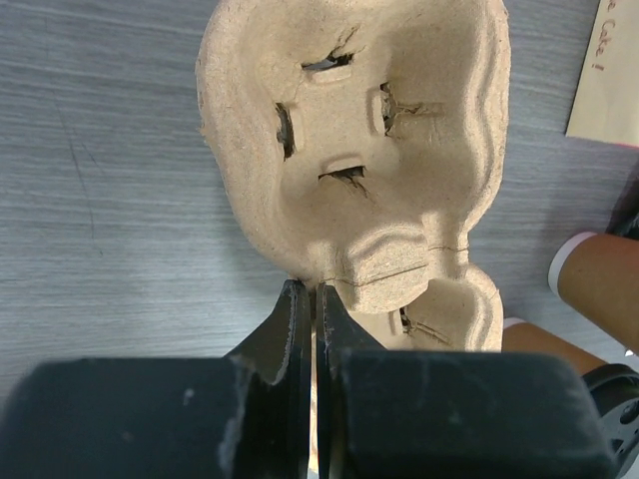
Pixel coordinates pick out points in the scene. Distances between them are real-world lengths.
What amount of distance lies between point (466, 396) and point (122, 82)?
0.685ft

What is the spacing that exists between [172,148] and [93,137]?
0.037 m

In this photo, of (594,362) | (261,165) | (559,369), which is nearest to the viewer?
(559,369)

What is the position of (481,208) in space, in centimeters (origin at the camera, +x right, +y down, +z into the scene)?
(5.7, -1.2, 13.8)

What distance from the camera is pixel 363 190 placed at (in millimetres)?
156

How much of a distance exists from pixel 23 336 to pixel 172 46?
176 millimetres

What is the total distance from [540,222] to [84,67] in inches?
12.39

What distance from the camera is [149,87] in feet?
0.628

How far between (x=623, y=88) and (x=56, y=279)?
35.2cm

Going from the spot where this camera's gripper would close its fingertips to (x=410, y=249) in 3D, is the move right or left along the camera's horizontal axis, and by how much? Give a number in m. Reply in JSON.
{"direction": "right", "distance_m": 0.035}

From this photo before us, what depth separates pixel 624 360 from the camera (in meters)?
0.413

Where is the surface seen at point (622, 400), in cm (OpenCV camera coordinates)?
(18.6, 9.8, 23.9)

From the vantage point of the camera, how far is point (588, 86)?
0.261m

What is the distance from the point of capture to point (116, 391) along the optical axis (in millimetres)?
32

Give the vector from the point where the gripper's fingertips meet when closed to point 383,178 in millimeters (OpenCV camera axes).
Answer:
(29, -44, 12)

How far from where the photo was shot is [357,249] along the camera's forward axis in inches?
5.20

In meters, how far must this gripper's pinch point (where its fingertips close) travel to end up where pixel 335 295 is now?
0.026

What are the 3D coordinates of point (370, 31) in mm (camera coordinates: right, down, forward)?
(18, -77, 142)

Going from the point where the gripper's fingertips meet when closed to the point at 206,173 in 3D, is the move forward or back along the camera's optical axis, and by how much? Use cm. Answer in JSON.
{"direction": "forward", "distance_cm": 6.5}

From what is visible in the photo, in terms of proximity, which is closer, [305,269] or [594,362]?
[305,269]

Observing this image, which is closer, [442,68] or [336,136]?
[442,68]

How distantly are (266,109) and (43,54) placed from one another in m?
0.124

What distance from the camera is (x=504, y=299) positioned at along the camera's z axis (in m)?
0.323

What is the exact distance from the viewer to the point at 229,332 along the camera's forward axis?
254mm

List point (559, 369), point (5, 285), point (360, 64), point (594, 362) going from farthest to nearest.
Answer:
point (594, 362) → point (5, 285) → point (360, 64) → point (559, 369)

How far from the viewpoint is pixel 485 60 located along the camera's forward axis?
0.125 metres

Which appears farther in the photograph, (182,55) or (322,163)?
(182,55)
